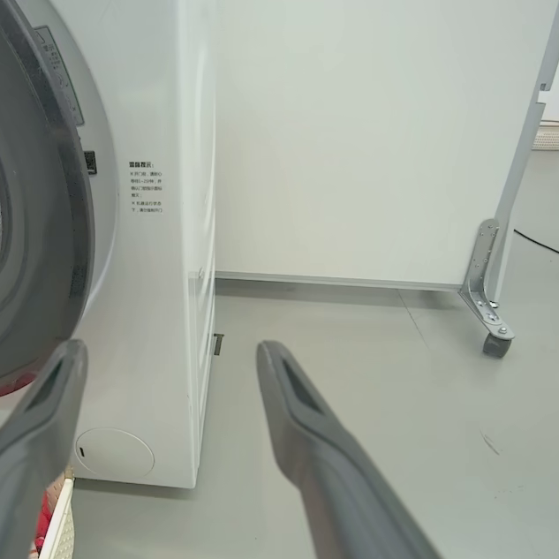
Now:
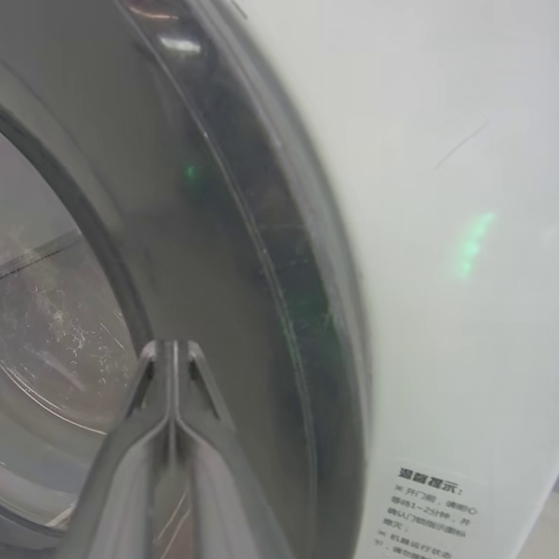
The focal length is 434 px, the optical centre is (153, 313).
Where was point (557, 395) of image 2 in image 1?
[164, 107]
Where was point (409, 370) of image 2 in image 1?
[116, 114]
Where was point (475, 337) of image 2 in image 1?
[132, 92]
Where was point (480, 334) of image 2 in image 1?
[133, 90]
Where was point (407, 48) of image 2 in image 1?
out of view
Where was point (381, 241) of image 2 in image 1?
[90, 60]
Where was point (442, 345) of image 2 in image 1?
[123, 99]
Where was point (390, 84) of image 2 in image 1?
out of view
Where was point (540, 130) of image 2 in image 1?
out of view
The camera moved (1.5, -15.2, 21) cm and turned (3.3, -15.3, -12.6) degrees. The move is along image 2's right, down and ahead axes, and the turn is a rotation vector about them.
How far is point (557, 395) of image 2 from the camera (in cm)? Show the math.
In image 1: (164, 107)
Lens distortion: too large to triangulate
Estimated depth ≈ 12.2 cm
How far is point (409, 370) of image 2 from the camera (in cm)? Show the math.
In image 1: (116, 114)
Lens distortion: small
With the camera's turn undone = (116, 114) rotated by (-3.3, 15.3, 12.6) degrees = (274, 148)
Disparity in y = 148 - 370 = -222 px
Pixels from centre = 148 - 313 = -165 px
Depth = (focal length * move down - pixels from centre * move ahead) / disparity = (434 * (-15.2) - (-165) * 21) / (-222) = (-6596.8 - (-3465)) / (-222) = -3131.8 / (-222) = 14.1 cm
